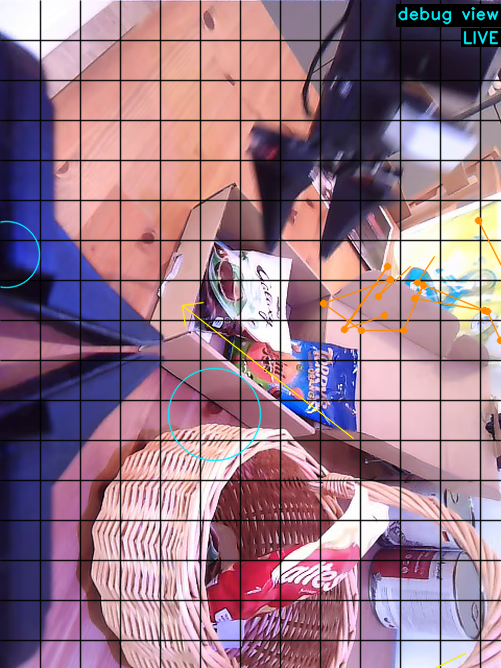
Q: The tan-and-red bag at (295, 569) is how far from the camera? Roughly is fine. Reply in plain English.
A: The tan-and-red bag at (295, 569) sits 32 centimeters from the camera.
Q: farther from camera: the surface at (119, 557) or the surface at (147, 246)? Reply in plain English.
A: Measured from the camera, the farther of the surface at (119, 557) and the surface at (147, 246) is the surface at (147, 246).
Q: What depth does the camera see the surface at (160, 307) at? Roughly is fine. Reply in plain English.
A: Along the camera's viewing axis, the surface at (160, 307) is 45 centimeters out.
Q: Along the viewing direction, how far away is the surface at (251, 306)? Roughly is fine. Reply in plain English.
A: The surface at (251, 306) lies at roughly 52 centimeters from the camera.
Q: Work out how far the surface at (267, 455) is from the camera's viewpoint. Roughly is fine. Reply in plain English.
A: The z-distance from the camera to the surface at (267, 455) is 39 centimeters.
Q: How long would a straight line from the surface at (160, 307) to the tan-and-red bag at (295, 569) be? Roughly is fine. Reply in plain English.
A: distance from the surface at (160, 307) to the tan-and-red bag at (295, 569) is roughly 26 centimeters
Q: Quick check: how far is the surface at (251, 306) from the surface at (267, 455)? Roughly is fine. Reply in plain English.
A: Between the surface at (251, 306) and the surface at (267, 455), the distance is 18 centimeters.
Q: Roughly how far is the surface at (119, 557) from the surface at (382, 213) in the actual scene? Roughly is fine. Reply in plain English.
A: The actual distance between the surface at (119, 557) and the surface at (382, 213) is close to 89 centimeters.
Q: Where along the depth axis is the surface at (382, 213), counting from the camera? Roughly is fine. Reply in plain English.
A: The z-distance from the camera to the surface at (382, 213) is 101 centimeters.
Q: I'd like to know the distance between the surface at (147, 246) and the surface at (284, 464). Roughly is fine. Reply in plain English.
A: The surface at (147, 246) and the surface at (284, 464) sit about 25 centimeters from each other.
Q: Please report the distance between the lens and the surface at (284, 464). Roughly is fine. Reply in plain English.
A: The z-distance from the camera to the surface at (284, 464) is 40 centimeters.
